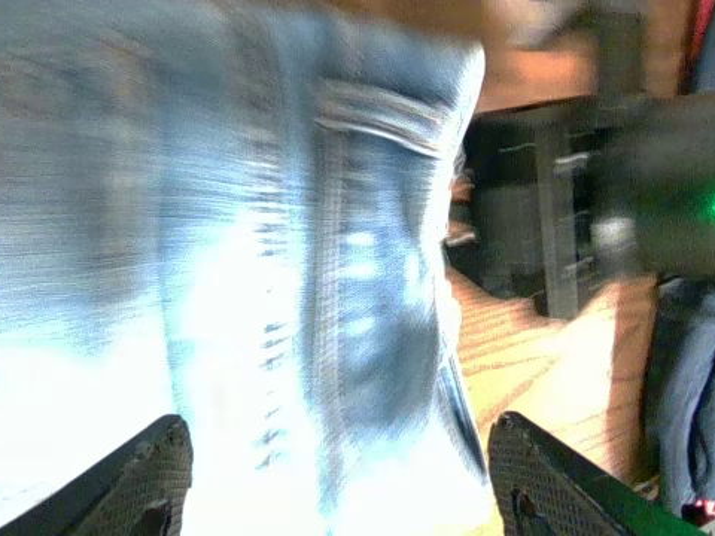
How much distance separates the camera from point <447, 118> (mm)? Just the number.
256
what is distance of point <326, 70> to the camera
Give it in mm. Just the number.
233
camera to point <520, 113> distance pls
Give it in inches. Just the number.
6.4
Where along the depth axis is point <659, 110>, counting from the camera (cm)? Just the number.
15.1
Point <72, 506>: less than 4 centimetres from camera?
No
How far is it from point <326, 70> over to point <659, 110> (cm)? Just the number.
14.4
